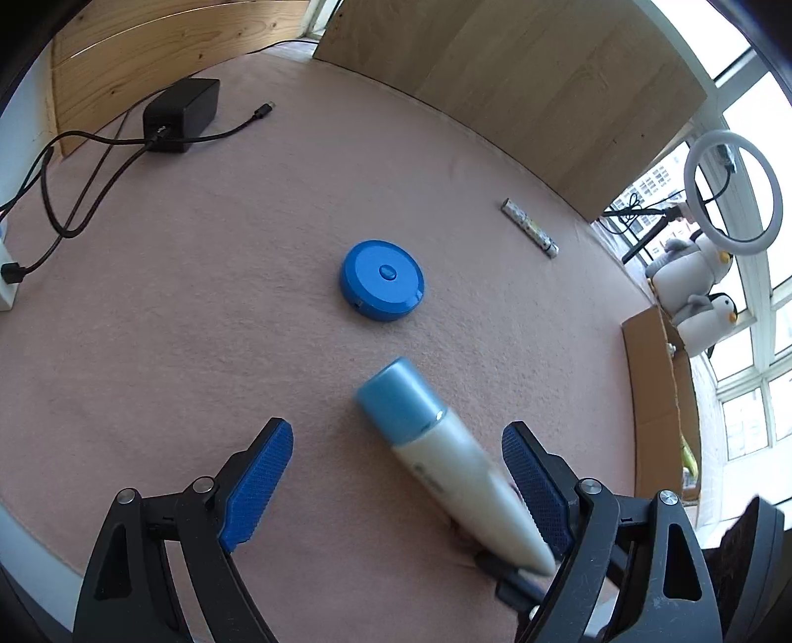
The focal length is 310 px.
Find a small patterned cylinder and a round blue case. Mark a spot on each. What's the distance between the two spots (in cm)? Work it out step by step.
Small patterned cylinder: at (531, 228), depth ≈ 29.2 cm
Round blue case: at (382, 280), depth ≈ 16.8 cm
Difference in the image plane ≈ 17.5 cm
Depth difference = 29.2 - 16.8 = 12.4 cm
Total distance = √(difference in the image plane² + depth difference²) = √(17.5² + 12.4²) = 21.4 cm
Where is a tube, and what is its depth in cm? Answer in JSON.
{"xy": [446, 465], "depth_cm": 12.1}
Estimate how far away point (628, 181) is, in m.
0.368
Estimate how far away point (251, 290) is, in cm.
14.5
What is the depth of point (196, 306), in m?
0.128
